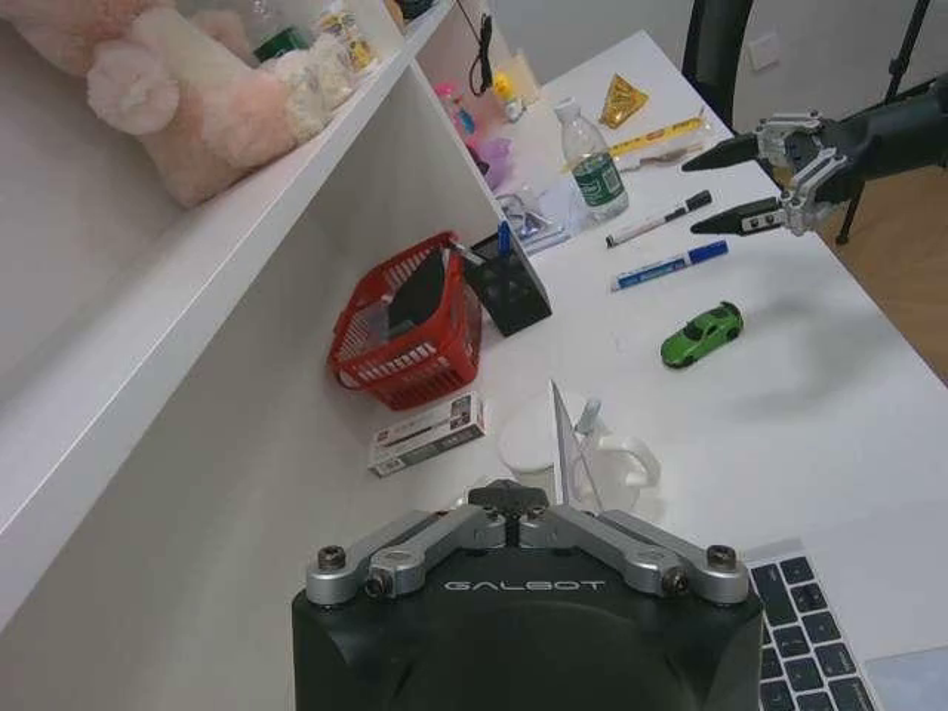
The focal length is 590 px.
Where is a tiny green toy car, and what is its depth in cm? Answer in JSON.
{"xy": [719, 325], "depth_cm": 56.1}
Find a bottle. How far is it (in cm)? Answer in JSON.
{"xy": [590, 163], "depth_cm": 82.0}
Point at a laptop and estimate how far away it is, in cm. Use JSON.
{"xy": [853, 593], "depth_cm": 35.0}
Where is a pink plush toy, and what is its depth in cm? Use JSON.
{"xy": [169, 77], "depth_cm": 48.9}
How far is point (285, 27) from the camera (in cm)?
67.5
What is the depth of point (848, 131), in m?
0.417
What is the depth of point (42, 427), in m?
0.244
